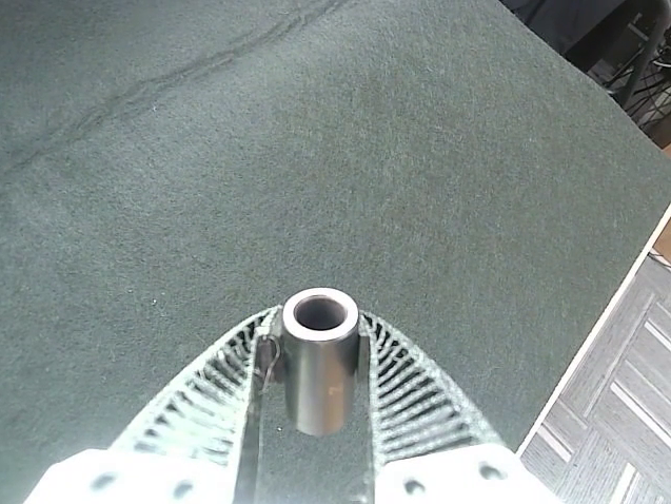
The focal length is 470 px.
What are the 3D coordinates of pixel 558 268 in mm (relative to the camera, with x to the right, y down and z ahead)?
(152, 11, 320)

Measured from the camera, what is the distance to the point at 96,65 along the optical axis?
295 mm

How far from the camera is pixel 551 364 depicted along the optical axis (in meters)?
0.287

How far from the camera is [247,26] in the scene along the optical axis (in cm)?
34.0

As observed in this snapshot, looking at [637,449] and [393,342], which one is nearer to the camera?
[393,342]

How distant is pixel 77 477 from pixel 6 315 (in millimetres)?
188

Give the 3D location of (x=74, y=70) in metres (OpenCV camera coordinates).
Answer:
(-0.156, -0.109, 0.289)

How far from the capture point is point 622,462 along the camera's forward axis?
103.0 centimetres

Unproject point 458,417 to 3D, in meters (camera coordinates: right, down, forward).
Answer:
(0.024, 0.032, 0.092)

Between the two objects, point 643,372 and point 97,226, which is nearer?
point 97,226

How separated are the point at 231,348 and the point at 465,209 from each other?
0.242 m

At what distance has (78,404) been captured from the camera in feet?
0.710

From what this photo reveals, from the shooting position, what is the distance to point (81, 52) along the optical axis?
0.296 meters

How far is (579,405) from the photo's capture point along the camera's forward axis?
41.78 inches

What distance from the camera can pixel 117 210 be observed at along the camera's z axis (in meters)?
0.259

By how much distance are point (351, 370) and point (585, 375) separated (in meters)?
1.161

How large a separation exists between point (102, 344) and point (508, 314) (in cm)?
22.7

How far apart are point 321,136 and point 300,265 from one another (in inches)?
3.75

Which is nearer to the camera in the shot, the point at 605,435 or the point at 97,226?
the point at 97,226

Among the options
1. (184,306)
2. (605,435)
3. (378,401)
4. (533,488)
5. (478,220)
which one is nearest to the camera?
(533,488)

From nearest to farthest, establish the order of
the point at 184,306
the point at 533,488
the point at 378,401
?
the point at 533,488
the point at 378,401
the point at 184,306

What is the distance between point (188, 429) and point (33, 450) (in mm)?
163

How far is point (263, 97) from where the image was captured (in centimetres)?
31.7
